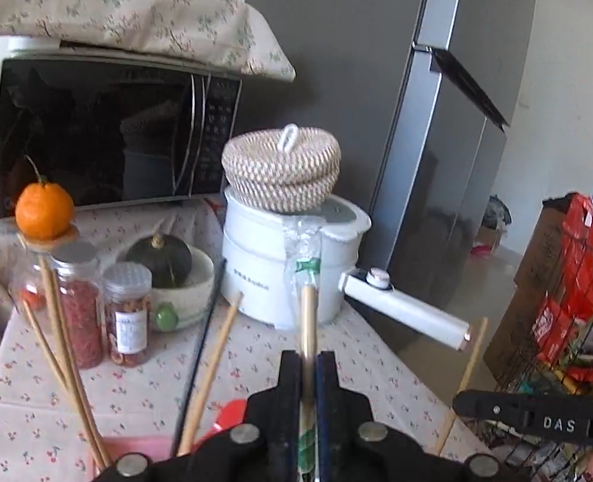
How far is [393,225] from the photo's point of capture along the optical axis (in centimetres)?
67.7

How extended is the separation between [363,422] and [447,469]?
0.083ft

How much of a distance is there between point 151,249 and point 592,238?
0.615m

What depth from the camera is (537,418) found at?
5.53 inches

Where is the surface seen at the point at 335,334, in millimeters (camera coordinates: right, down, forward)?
(62, 151, 572)

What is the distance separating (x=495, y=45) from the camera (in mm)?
737

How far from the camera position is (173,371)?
16.34 inches

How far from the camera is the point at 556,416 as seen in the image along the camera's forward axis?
13.2 centimetres

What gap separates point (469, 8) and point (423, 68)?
0.630ft

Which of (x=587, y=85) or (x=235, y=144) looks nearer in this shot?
(x=235, y=144)

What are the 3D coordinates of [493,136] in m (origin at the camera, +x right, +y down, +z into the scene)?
(0.635, -0.351, 1.019)

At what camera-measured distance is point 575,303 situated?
1.238 ft

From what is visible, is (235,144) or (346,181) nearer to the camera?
(235,144)

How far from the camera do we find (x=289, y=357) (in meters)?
0.116

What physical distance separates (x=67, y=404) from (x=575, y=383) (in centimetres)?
63.5

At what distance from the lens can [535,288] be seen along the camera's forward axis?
3.131 feet

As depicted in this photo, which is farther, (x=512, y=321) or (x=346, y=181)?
(x=512, y=321)
